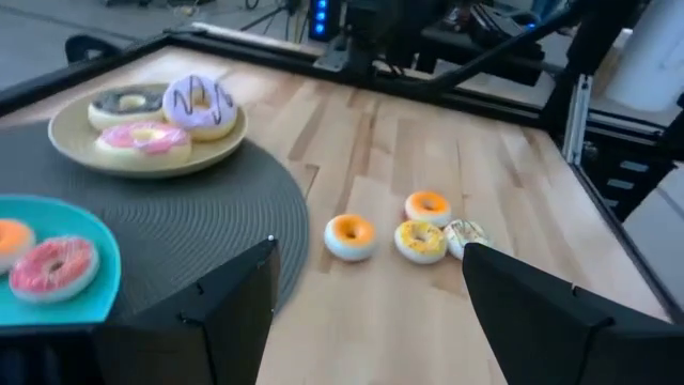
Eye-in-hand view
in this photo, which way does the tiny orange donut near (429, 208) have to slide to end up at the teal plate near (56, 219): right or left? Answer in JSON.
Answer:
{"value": "left"}
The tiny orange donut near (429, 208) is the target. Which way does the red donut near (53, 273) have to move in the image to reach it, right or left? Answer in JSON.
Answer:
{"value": "right"}
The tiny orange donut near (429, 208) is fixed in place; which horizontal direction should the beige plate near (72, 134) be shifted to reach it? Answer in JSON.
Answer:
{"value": "right"}
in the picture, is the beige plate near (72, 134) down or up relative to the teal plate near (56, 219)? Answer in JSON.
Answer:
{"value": "up"}
